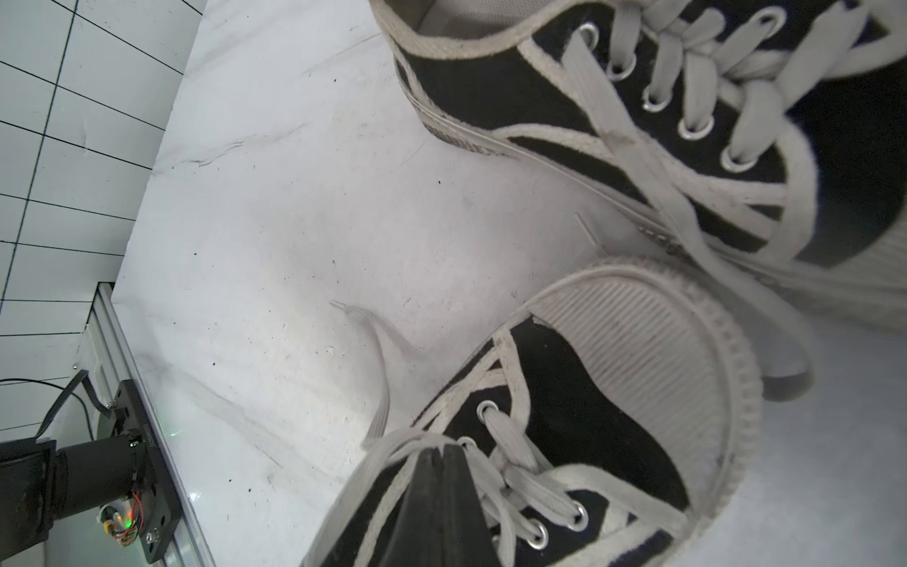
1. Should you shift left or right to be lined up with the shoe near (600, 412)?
For the shoe near (600, 412), it's right.
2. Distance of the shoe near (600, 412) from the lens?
Depth: 11.5 cm.
